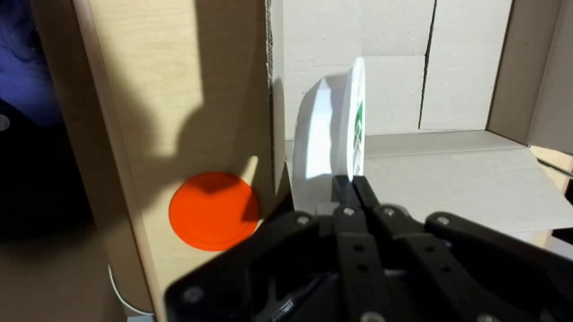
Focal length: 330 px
the depth at the white bowl at (325, 129)? [inches]
Answer: 6.7 inches
Assess if the spot at pixel (106, 67) is at a larger distance from the camera than the spot at pixel (150, 264).
Answer: No
camera to the spot at pixel (435, 109) distance pls
[inches]
Answer: 22.4 inches
Say the depth of the spot at pixel (249, 307). [inches]
Answer: 3.5 inches
